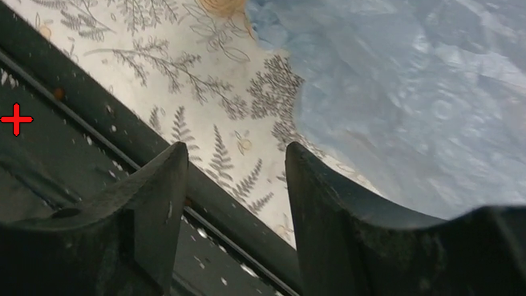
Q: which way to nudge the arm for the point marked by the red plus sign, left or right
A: Left.
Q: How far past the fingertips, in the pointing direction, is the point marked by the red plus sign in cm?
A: 8 centimetres.
